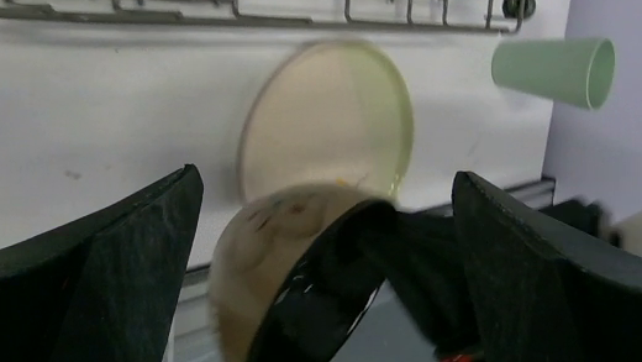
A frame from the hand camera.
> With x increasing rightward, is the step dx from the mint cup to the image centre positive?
no
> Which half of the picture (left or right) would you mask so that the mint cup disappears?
right
